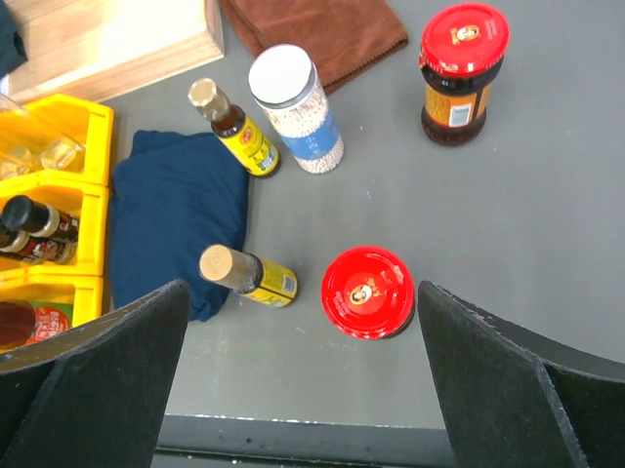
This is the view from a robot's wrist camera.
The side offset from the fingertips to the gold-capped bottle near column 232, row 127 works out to 73 millimeters to the left.
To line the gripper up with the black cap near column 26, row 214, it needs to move 310 millimeters to the left.
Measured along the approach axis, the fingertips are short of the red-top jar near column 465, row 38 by 233 millimeters.
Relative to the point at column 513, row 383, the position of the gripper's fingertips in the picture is higher.
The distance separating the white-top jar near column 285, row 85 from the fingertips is 225 millimeters.
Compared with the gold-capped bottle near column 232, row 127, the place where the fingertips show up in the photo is lower.
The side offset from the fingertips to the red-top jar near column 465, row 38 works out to 125 millimeters to the right.
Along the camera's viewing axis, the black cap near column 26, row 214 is 417 millimeters out.
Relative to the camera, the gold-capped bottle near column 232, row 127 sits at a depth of 370 millimeters.
